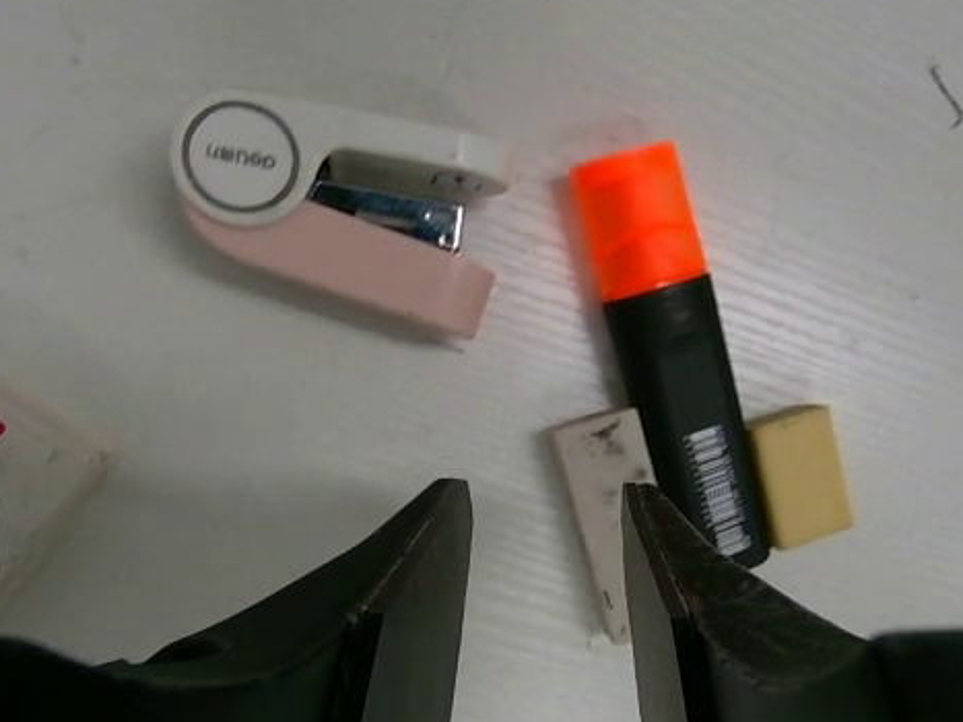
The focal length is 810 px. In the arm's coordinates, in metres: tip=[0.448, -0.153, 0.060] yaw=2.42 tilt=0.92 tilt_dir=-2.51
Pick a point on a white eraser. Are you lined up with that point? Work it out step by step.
White eraser: pixel (601, 502)
Spot straight below the gripper: (501, 477)
Error right in the picture: about 0.022 m
Error up in the picture: about -0.005 m
Picture right, in the arm's axes = (cos(yaw), sin(yaw)) = (cos(2.42), sin(2.42)) = (-0.751, 0.661)
Picture up, in the arm's axes = (-sin(yaw), cos(yaw)) = (-0.661, -0.751)
Move = error right * picture right + error up * picture up = 0.022 * (-0.751, 0.661) + (-0.005) * (-0.661, -0.751) = (-0.013, 0.018) m
New position = tip + move = (0.448, -0.153) + (-0.013, 0.018) = (0.435, -0.135) m
Distance to move = sqrt((-0.013)^2 + 0.018^2) = 0.022 m
Lined up (within 0.02 m)? 0.022 >= 0.02, so no
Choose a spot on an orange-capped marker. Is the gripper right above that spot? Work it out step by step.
Orange-capped marker: pixel (669, 349)
Spot straight below the gripper: (501, 477)
Error right in the picture: about 0.037 m
Error up in the picture: about 0.030 m
Picture right, in the arm's axes = (cos(yaw), sin(yaw)) = (cos(2.42), sin(2.42)) = (-0.751, 0.661)
Picture up, in the arm's axes = (-sin(yaw), cos(yaw)) = (-0.661, -0.751)
Move = error right * picture right + error up * picture up = 0.037 * (-0.751, 0.661) + 0.030 * (-0.661, -0.751) = (-0.048, 0.002) m
New position = tip + move = (0.448, -0.153) + (-0.048, 0.002) = (0.400, -0.151) m
Distance to move = sqrt((-0.048)^2 + 0.002^2) = 0.048 m
Lined up (within 0.02 m)? 0.048 >= 0.02, so no
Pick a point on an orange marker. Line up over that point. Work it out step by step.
Orange marker: pixel (636, 219)
Spot straight below the gripper: (501, 477)
Error right in the picture: about 0.029 m
Error up in the picture: about 0.060 m
Picture right, in the arm's axes = (cos(yaw), sin(yaw)) = (cos(2.42), sin(2.42)) = (-0.751, 0.661)
Picture up, in the arm's axes = (-sin(yaw), cos(yaw)) = (-0.661, -0.751)
Move = error right * picture right + error up * picture up = 0.029 * (-0.751, 0.661) + 0.060 * (-0.661, -0.751) = (-0.061, -0.026) m
New position = tip + move = (0.448, -0.153) + (-0.061, -0.026) = (0.387, -0.179) m
Distance to move = sqrt((-0.061)^2 + (-0.026)^2) = 0.066 m
Lined up before the move (within 0.02 m)? 0.066 >= 0.02, so no
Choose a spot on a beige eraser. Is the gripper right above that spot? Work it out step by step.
Beige eraser: pixel (805, 475)
Spot straight below the gripper: (501, 477)
Error right in the picture: about 0.074 m
Error up in the picture: about 0.000 m
Picture right, in the arm's axes = (cos(yaw), sin(yaw)) = (cos(2.42), sin(2.42)) = (-0.751, 0.661)
Picture up, in the arm's axes = (-sin(yaw), cos(yaw)) = (-0.661, -0.751)
Move = error right * picture right + error up * picture up = 0.074 * (-0.751, 0.661) + 0.000 * (-0.661, -0.751) = (-0.056, 0.049) m
New position = tip + move = (0.448, -0.153) + (-0.056, 0.049) = (0.392, -0.104) m
Distance to move = sqrt((-0.056)^2 + 0.049^2) = 0.074 m
Lined up (within 0.02 m)? 0.074 >= 0.02, so no
